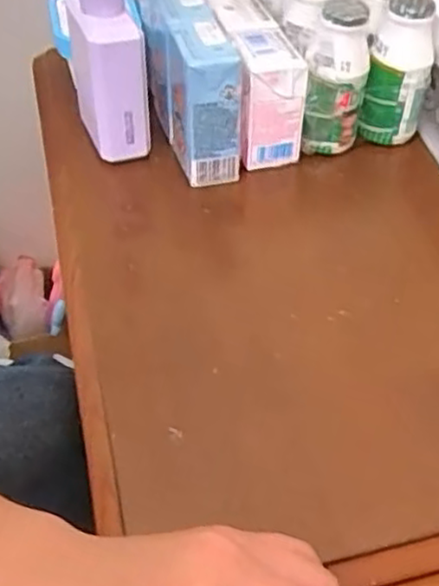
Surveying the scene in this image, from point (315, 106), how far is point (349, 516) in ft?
0.887

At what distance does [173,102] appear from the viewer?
0.459 m

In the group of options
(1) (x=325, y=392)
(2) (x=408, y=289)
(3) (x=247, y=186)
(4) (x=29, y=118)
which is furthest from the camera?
(4) (x=29, y=118)

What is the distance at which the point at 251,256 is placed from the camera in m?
0.420

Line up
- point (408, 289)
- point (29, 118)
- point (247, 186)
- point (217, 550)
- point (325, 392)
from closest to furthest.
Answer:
1. point (217, 550)
2. point (325, 392)
3. point (408, 289)
4. point (247, 186)
5. point (29, 118)

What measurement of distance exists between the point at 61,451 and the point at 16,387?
0.160 ft

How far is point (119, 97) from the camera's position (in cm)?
44.7

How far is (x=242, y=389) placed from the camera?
0.349m

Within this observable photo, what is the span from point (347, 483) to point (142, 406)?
4.15 inches

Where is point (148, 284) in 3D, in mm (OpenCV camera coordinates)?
(-40, -4, 401)

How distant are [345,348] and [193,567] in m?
0.175

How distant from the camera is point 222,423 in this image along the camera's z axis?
0.333 m

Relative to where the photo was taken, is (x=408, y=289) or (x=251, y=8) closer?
(x=408, y=289)

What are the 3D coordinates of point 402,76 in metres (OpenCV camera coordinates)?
(0.119, -0.140, 0.456)

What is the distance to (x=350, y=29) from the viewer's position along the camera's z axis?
0.430 metres

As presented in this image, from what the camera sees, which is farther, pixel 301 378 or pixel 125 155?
pixel 125 155

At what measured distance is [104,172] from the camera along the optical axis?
48.4 centimetres

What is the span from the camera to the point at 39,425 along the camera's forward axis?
1.231 feet

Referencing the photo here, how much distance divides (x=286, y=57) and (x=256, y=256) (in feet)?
0.416

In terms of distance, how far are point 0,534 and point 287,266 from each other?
0.221m

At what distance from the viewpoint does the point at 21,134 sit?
2.738 feet

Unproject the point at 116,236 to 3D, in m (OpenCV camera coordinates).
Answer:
(-0.063, -0.034, 0.432)

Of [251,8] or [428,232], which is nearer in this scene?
[428,232]
